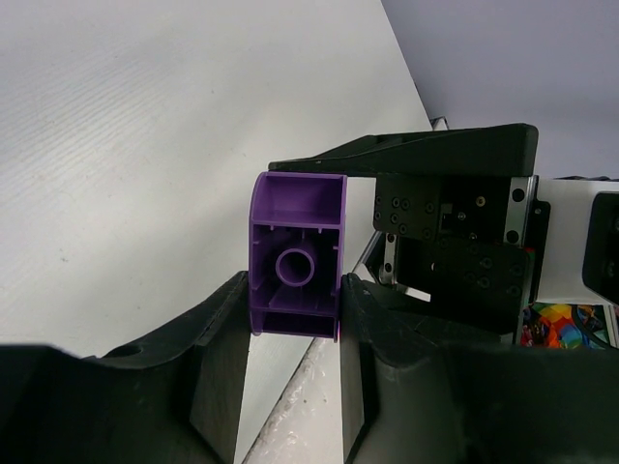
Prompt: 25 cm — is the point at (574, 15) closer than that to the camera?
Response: no

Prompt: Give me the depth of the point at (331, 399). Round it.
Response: around 48 cm

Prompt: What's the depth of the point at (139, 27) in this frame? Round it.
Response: around 32 cm

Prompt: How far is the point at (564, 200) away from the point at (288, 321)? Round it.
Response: around 13 cm

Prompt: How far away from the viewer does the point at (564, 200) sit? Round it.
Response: around 17 cm

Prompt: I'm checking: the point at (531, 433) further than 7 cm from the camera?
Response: no

